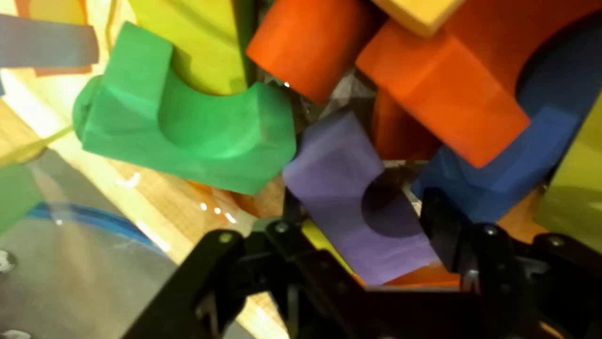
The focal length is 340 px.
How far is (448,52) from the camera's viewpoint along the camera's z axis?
98mm

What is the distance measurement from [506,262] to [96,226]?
0.216 meters

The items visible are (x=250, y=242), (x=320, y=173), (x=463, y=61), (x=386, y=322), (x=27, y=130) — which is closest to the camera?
(x=386, y=322)

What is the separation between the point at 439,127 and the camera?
0.364 ft

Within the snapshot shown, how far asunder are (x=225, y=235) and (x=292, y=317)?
3.4 cm

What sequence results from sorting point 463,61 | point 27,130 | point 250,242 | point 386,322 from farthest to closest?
point 27,130 > point 250,242 > point 463,61 > point 386,322

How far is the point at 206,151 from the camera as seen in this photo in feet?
0.445

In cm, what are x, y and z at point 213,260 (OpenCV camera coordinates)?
(-2.6, 2.7, 10.2)

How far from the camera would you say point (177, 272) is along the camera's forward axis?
97 millimetres

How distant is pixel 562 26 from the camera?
10.3cm

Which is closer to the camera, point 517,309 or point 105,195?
point 517,309

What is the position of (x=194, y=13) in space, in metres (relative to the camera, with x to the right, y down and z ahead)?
(-0.039, -0.057, 0.125)

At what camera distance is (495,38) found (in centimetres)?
10.3

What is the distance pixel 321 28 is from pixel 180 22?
0.054 m

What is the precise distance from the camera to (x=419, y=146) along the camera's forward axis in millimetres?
153

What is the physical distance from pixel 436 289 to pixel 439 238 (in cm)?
5.4

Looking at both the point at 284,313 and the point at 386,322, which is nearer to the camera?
the point at 386,322

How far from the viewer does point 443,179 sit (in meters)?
0.150

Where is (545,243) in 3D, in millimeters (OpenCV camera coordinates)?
(81, 24, 114)

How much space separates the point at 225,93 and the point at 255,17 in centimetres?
3.4

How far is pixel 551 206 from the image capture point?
0.420 feet

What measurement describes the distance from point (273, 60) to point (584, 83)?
9.8cm

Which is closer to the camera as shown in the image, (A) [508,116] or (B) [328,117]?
(A) [508,116]
